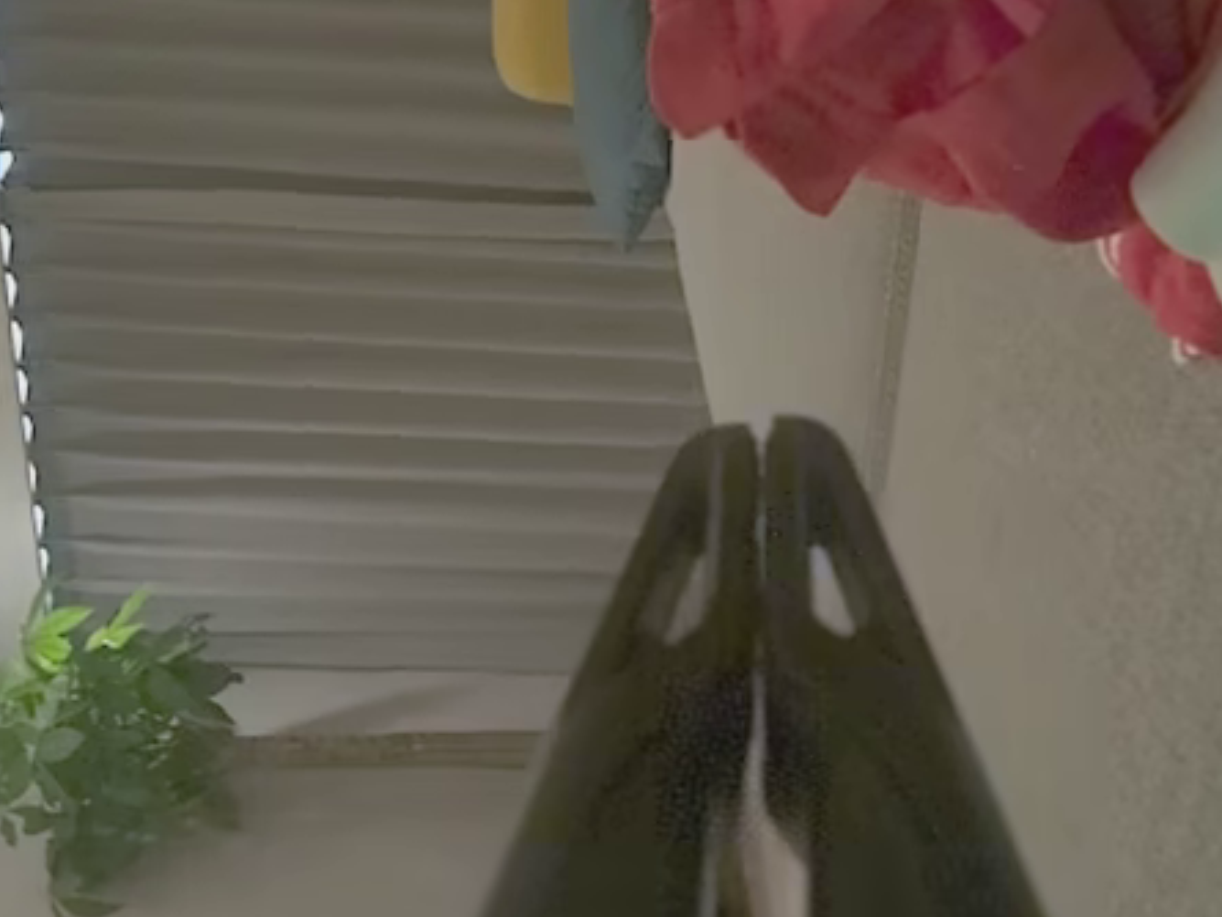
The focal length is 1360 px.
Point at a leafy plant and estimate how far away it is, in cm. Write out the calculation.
Location: (102, 726)
Endpoints: (101, 916), (107, 619)
Span in pixels = √((107 - 101)² + (916 - 619)²) = 297 px
Physical span ≈ 76.2 cm
Distance from the camera = focal length × physical span / span in pixels = 1360 × 76.2 / 297 = 348.9 cm
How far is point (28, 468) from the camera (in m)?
4.110
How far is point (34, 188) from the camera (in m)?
3.865
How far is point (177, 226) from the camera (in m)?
3.932
